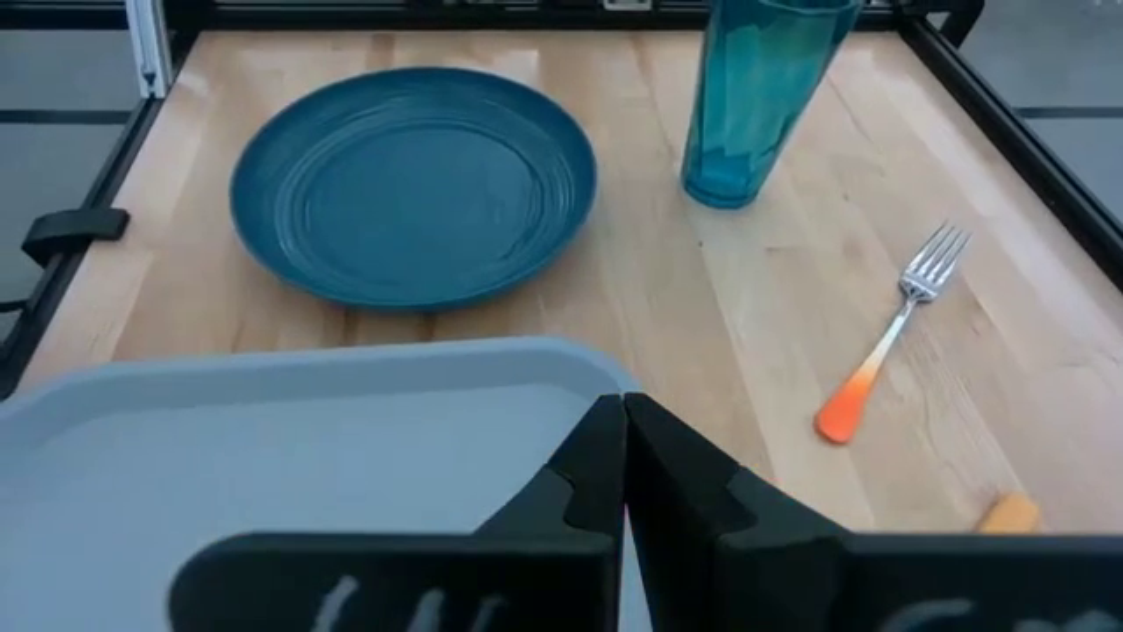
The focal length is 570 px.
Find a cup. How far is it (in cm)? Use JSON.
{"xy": [774, 37], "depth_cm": 32.2}
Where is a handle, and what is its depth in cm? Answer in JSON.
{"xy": [839, 415], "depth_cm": 32.7}
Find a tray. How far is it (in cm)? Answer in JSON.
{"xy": [376, 438], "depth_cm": 30.6}
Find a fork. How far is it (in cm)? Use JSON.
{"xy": [930, 269], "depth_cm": 39.8}
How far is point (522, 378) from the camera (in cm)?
32.6
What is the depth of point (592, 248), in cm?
39.6
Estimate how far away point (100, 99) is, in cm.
166.3
